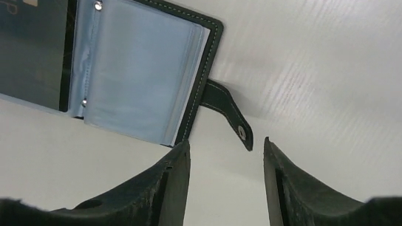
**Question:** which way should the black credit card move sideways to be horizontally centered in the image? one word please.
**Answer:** Right

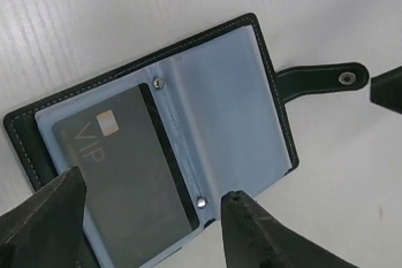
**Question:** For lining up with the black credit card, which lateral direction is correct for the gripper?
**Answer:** Left

